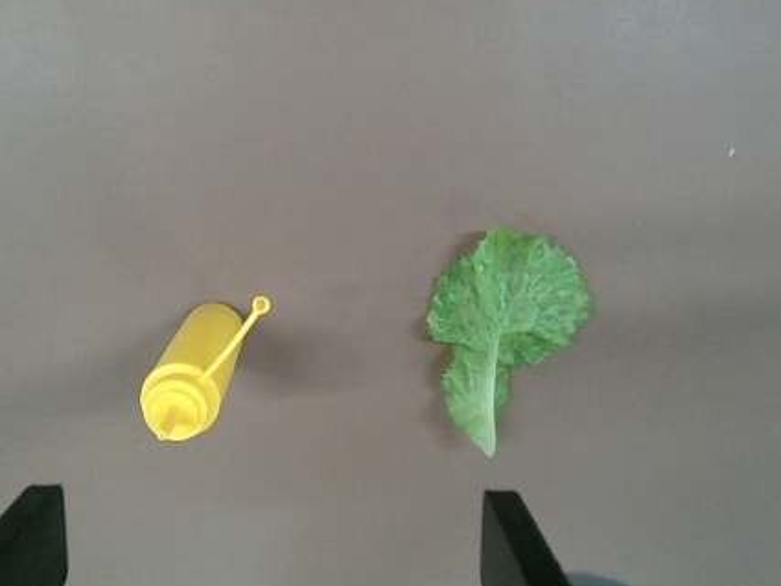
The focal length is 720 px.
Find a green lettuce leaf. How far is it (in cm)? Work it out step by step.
Position in the image: (512, 301)
Edge pixels: (446, 394), (552, 243)
Span in the image = √((552 - 446)² + (394 - 243)²) = 184 px
Actual span ≈ 14.1 cm
Distance = focal length · actual span / span in the image = 720 · 14.1 / 184 = 55.2 cm
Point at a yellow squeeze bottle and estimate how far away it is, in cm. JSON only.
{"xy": [185, 387], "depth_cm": 41.4}
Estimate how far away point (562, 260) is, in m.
0.55
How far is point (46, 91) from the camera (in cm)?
52.3
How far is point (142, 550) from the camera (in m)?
0.60
